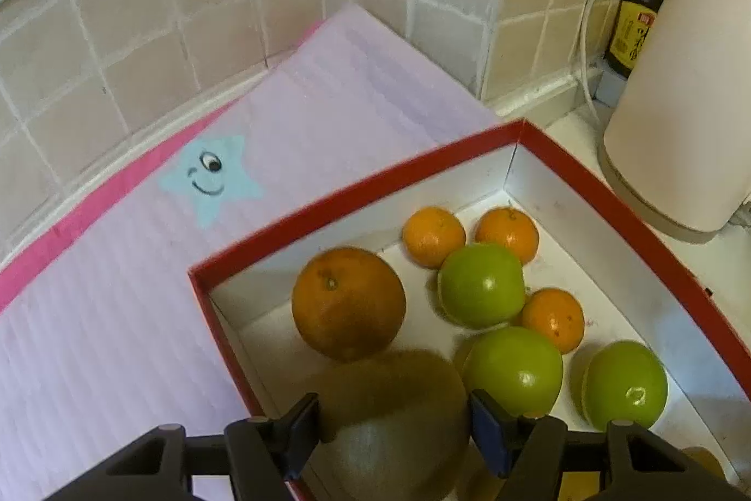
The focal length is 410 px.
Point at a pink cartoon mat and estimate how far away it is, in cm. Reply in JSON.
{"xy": [120, 302], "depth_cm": 23.3}
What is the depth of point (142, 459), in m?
0.076
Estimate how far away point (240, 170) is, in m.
0.278
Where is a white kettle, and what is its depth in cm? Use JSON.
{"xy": [715, 101], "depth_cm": 20.3}
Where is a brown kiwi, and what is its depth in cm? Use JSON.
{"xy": [393, 427], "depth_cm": 11.9}
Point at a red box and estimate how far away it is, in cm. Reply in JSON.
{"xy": [350, 195], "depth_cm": 20.3}
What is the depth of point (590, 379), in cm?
19.0
